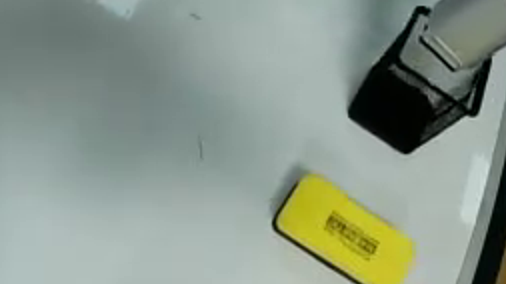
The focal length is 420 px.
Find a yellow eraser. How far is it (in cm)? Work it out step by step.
Pixel: (321, 217)
Edge pixels: (288, 196), (405, 274)
Size in the image = sqrt((405 - 288)^2 + (274 - 196)^2) = 141 px
Physical size: about 11.1 cm
Depth = focal length * physical size / size in the image = 420 * 11.1 / 141 = 33.1 cm
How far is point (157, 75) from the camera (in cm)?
32.1
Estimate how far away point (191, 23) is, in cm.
34.4
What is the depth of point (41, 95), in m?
0.282
